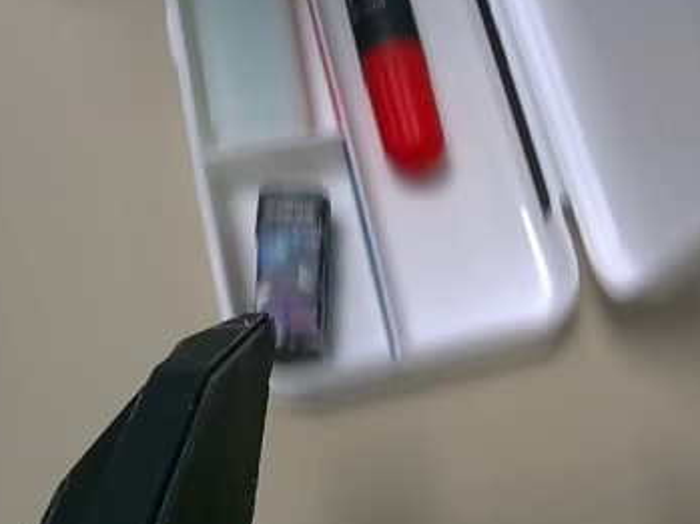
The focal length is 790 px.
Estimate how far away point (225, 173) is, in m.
0.202
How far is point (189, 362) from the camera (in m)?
0.098
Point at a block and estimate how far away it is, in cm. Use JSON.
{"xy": [293, 266], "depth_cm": 18.4}
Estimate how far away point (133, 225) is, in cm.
20.0
